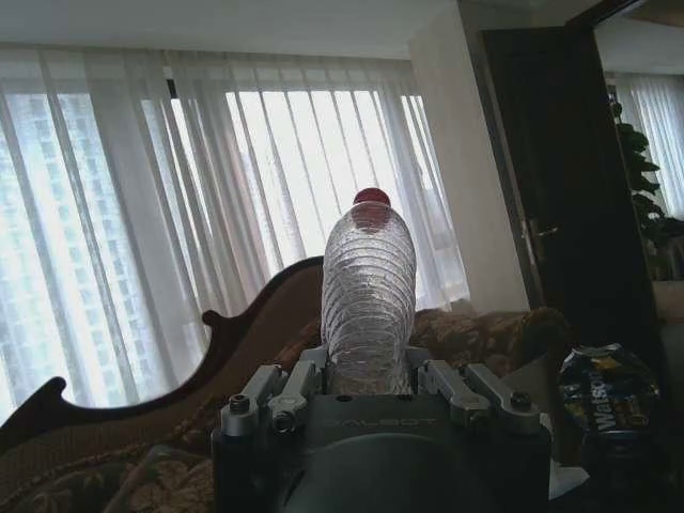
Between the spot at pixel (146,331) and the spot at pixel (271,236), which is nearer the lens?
the spot at pixel (146,331)
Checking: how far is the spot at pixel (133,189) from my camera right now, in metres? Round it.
approx. 2.1 m
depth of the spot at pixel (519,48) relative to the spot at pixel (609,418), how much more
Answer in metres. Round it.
approx. 1.7 m
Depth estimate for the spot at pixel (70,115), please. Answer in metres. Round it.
approx. 2.0 m
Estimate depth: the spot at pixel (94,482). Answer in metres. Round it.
approx. 1.2 m
